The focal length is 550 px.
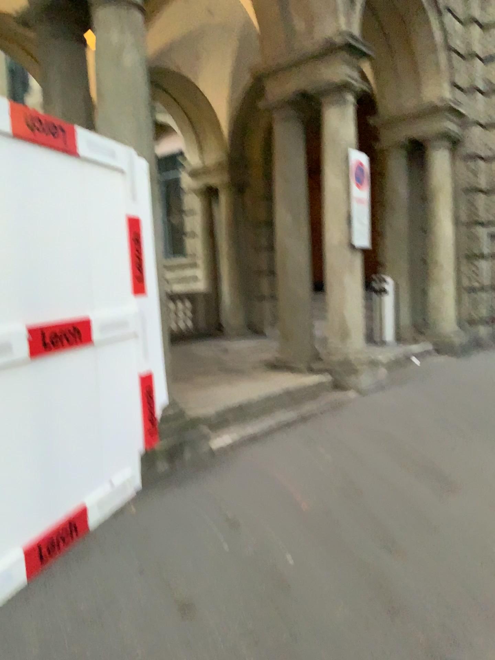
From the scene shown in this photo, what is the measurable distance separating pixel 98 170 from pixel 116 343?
973 millimetres

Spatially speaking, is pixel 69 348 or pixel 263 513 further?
pixel 263 513

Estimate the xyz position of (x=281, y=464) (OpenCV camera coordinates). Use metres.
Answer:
(0.25, 1.02, 3.96)

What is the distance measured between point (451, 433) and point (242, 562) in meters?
2.62

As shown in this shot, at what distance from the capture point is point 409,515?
3.04 metres

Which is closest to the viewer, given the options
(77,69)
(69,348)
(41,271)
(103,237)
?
(41,271)

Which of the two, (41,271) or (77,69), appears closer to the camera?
(41,271)

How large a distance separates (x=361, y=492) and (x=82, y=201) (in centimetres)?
237

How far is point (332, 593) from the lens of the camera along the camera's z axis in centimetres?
232

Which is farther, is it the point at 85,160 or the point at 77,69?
the point at 77,69

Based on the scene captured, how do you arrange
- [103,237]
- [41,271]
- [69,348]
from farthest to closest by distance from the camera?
[103,237], [69,348], [41,271]

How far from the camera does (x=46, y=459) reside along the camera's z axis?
2588mm

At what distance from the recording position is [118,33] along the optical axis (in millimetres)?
3859

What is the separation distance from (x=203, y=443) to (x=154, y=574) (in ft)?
5.12

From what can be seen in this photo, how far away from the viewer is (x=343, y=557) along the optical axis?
2617 mm

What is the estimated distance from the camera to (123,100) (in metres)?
3.77

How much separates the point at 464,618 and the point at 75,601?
159 cm

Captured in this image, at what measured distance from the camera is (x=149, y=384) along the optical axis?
11.5 ft

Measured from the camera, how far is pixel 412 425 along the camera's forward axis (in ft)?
15.7

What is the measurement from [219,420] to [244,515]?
1535 mm

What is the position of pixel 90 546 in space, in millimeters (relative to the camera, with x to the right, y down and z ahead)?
(-795, 1140, 2791)

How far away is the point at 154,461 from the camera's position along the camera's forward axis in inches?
144

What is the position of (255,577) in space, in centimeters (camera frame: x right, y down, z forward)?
(4, 115, 246)
